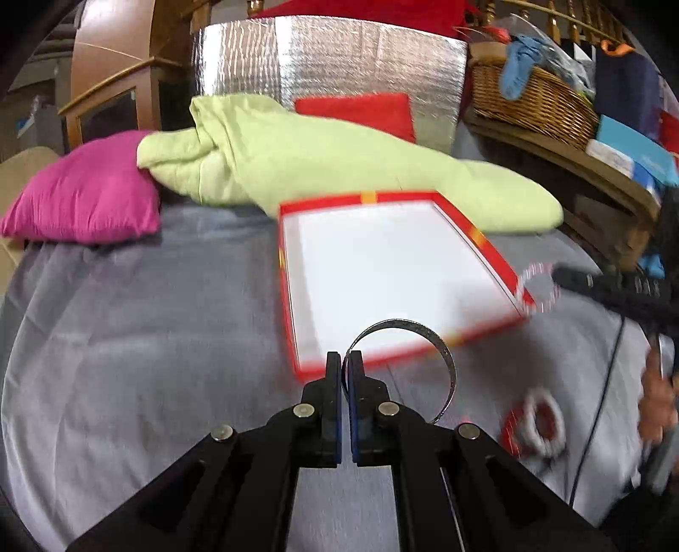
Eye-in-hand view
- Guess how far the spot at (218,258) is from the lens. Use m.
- 0.343 meters
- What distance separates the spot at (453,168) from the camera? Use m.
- 0.405 meters
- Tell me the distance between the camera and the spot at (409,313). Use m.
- 0.264 meters
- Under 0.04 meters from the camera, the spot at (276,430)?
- nope
